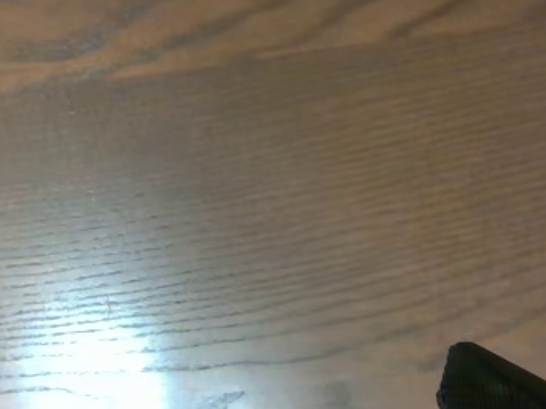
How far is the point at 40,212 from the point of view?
0.866 ft

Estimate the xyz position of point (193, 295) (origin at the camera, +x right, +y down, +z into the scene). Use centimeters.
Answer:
(-4.4, 5.0, 28.2)

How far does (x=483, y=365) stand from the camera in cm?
9.0

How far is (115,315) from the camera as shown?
27.9 cm

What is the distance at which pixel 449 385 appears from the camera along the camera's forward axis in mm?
101

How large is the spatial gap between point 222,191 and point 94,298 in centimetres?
9.3

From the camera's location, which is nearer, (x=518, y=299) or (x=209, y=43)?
(x=209, y=43)

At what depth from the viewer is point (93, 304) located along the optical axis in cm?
27.7

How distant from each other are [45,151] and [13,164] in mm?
19

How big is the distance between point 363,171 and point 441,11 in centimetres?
8.6

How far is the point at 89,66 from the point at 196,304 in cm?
14.0

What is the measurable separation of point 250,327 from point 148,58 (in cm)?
15.4

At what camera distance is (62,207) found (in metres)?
0.27

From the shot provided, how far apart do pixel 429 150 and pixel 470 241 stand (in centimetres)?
5.4

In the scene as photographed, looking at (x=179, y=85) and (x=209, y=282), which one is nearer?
(x=179, y=85)

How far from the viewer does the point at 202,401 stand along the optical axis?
29.4 cm

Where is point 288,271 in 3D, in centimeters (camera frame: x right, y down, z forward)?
(0.8, 3.6, 28.5)

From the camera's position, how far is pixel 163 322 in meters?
0.28

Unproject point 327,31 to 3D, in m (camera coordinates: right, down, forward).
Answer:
(0.026, -0.086, 0.263)

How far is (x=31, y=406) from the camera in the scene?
284 millimetres

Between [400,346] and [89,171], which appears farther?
[400,346]
